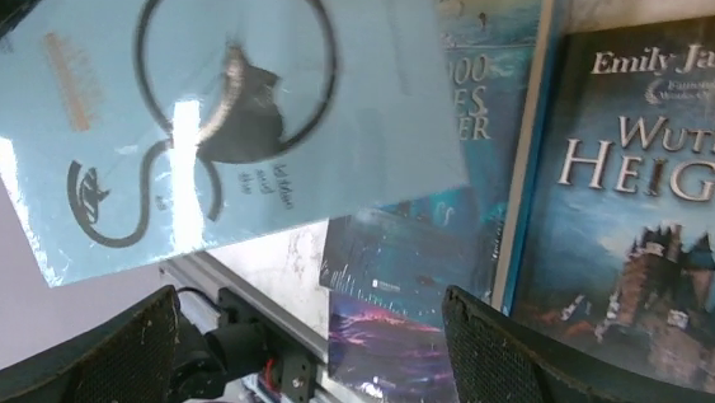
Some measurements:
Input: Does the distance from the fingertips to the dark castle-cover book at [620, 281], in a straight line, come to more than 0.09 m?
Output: Yes.
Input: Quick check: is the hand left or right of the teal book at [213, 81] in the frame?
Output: Right.
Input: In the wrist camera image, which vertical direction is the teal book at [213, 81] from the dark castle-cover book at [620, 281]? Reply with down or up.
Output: Up.
